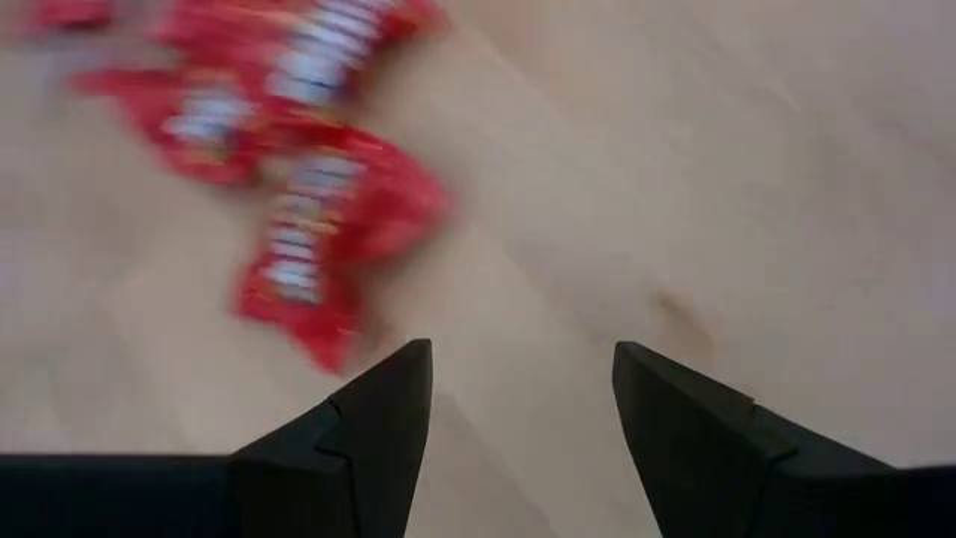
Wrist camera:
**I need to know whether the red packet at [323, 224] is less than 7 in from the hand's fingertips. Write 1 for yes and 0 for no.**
1

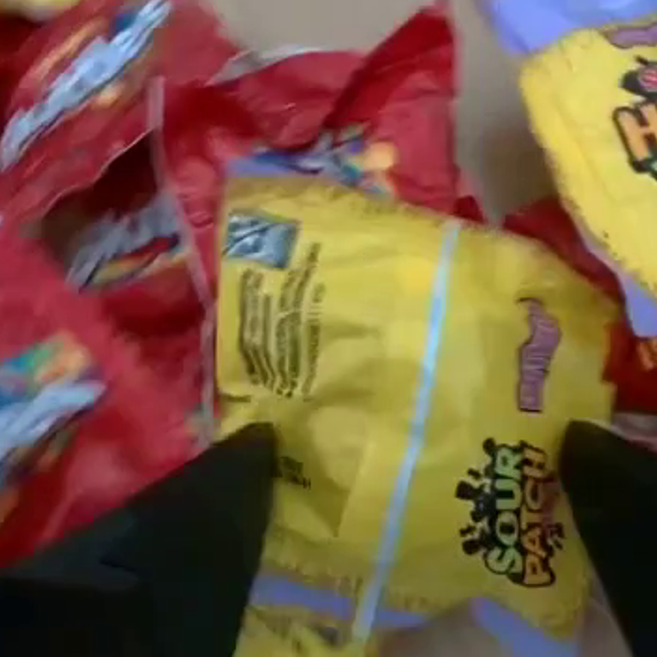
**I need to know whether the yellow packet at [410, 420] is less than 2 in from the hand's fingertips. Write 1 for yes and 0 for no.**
1

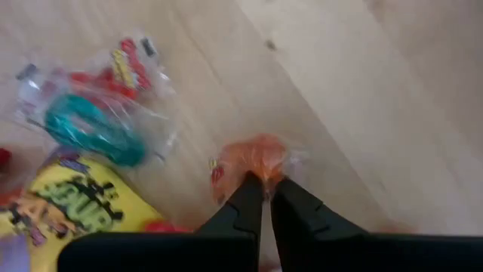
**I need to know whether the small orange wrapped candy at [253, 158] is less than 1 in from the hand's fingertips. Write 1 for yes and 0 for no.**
1

